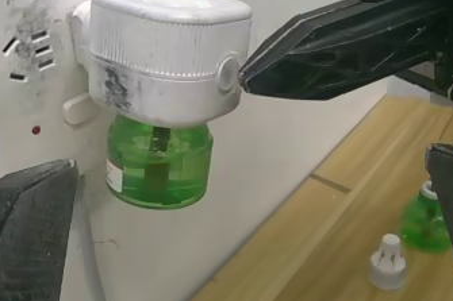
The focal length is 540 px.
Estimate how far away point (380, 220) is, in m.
0.47
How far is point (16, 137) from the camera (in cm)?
22.9
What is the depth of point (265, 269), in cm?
43.4
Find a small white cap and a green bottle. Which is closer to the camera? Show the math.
Small white cap: at (386, 263), depth ≈ 40.3 cm
Green bottle: at (157, 166), depth ≈ 19.3 cm
Comparison: 19.3 < 40.3
Answer: green bottle
